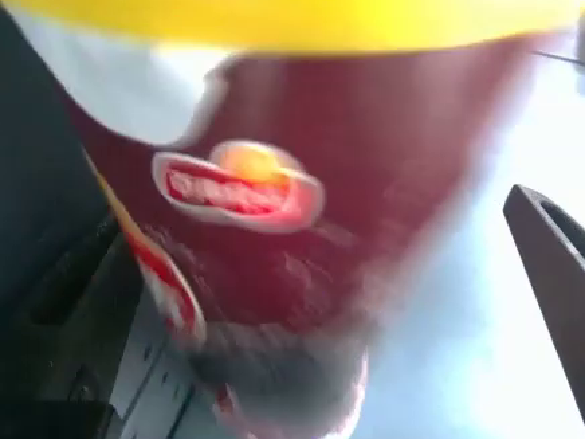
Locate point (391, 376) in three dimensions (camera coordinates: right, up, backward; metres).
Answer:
(0.047, -0.075, -0.208)

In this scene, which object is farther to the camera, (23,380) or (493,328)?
(493,328)

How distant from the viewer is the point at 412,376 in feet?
0.69

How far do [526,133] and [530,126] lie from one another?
0.01 m

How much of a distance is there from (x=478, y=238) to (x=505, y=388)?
9.0 cm

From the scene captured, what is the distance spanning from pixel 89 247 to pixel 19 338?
0.03m

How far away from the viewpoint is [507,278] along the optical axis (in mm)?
247

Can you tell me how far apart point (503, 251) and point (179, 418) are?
0.20 metres

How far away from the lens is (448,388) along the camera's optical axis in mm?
206

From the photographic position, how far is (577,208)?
283 millimetres

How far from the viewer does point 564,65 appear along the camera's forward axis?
39.0 cm

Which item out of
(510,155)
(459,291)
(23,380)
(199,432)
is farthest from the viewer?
(510,155)

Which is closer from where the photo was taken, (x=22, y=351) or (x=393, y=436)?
(x=22, y=351)

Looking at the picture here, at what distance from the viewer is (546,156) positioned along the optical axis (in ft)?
1.04

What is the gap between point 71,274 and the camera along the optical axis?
0.09 meters

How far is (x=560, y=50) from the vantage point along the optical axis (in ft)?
1.29

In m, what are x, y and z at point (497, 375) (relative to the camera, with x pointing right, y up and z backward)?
(0.100, -0.076, -0.211)
